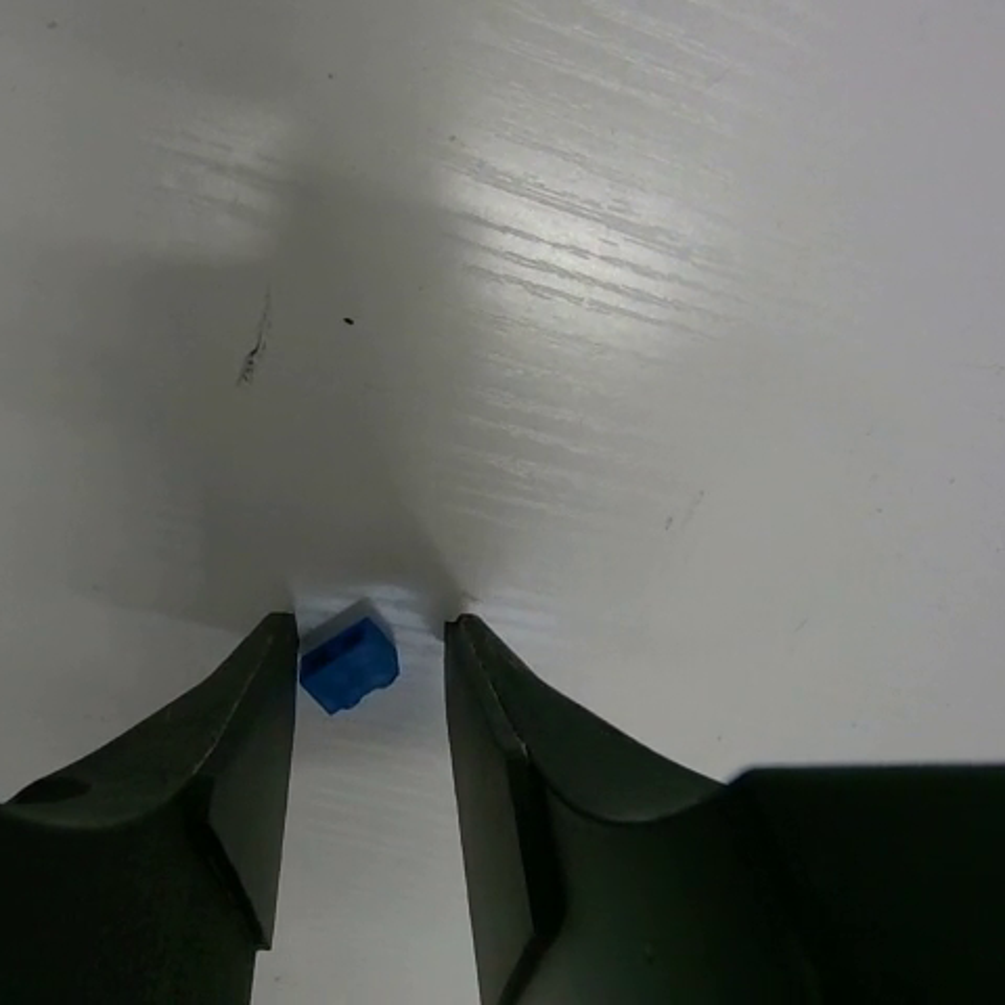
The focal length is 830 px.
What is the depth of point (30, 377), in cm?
12.8
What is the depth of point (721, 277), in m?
0.127
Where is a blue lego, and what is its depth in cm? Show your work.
Location: (352, 664)
Endpoints: (304, 688), (387, 636)
Size in pixels = sqrt((387 - 304)^2 + (688 - 636)^2) = 98 px
Actual size ≈ 1.7 cm
Depth = focal length * actual size / size in pixels = 830 * 1.7 / 98 = 14.4 cm
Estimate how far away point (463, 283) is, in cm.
12.5
